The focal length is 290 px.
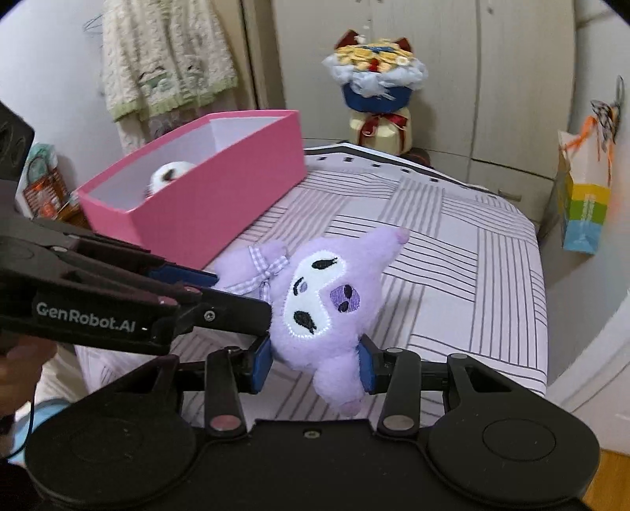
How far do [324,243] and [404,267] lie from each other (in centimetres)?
17.0

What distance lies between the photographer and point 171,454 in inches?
1.72

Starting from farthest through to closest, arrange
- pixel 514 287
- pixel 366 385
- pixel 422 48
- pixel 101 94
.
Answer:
pixel 101 94
pixel 422 48
pixel 514 287
pixel 366 385

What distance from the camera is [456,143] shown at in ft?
2.81

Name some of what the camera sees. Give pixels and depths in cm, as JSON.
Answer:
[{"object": "toy", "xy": [327, 299], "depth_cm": 13.3}]

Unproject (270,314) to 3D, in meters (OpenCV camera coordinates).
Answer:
(-0.019, 0.019, 0.136)

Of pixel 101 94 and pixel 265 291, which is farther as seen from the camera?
pixel 101 94

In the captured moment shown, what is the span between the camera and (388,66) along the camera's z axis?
1.908 ft

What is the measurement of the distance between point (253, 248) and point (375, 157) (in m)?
0.44

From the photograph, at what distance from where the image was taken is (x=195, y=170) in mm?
265

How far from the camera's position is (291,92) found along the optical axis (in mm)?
960

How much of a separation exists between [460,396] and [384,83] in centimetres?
75.7

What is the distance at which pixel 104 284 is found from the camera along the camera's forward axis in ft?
0.25

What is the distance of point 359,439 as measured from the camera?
52 millimetres

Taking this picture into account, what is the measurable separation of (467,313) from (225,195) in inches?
11.15

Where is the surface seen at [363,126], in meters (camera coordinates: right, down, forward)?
(0.148, -0.419, 0.760)

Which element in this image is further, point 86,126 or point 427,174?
point 86,126

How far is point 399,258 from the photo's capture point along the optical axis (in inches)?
12.02
